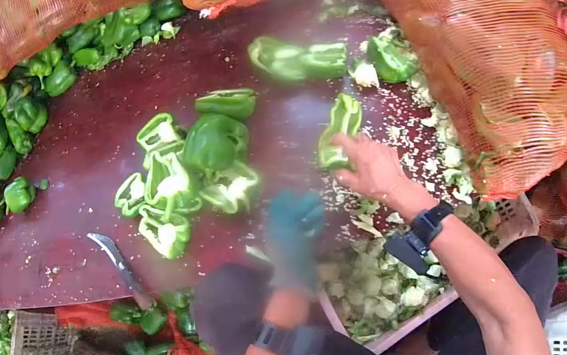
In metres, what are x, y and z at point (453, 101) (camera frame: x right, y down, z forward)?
(0.296, -0.132, 0.465)

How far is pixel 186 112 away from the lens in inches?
24.05

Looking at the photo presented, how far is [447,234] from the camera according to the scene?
32.0 cm

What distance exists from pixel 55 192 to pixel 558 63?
1.02 m

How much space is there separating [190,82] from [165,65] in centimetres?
9.6

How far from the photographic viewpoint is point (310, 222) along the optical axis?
1.511 feet

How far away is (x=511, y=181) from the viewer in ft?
1.25

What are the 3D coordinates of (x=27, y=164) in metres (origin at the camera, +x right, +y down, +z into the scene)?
(-0.671, -0.030, 0.595)

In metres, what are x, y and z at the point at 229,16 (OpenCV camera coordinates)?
(-0.142, -0.411, 0.702)

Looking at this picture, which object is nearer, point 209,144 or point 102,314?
point 209,144

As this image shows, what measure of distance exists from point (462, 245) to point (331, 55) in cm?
44.0

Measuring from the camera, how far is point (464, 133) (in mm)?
453

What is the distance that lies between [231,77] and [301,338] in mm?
527

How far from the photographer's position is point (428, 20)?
1.487 ft

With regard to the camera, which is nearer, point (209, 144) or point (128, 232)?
point (209, 144)

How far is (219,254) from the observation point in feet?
1.63

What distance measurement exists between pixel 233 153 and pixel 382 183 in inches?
9.69

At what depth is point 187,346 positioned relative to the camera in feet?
2.12

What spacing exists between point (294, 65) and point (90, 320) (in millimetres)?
899

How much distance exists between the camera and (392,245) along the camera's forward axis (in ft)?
1.25
